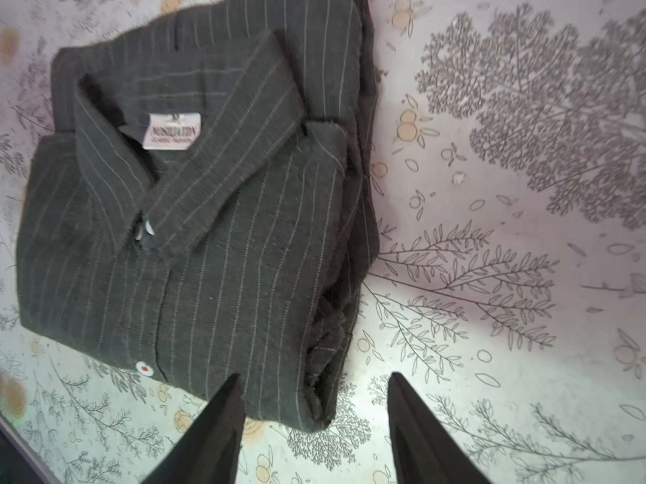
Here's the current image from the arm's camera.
<question>How much distance separates the camera from the pale button at x=144, y=368 (millimeters)?</question>
<answer>About 165 millimeters.</answer>
<question>I'm trying to tell which is farther from the camera, pixel x=602, y=264 or the white label at x=172, y=130.</question>
<answer>The white label at x=172, y=130.</answer>
<question>Pixel x=212, y=195 — depth (millimeters)?</question>
<answer>About 147 millimeters.</answer>
<question>How much distance separates the camera from pixel x=125, y=334 (millimeters)?</question>
<answer>About 163 millimeters.</answer>
<question>Depth estimate for pixel x=246, y=364, please. In millimeters, please.</question>
<answer>About 145 millimeters.</answer>
<question>Can you estimate how far pixel x=171, y=272 is from pixel x=212, y=195 (millimeters)?</question>
<answer>About 49 millimeters.</answer>
<question>Depth to pixel x=624, y=382, please. In millimeters, please.</question>
<answer>About 126 millimeters.</answer>
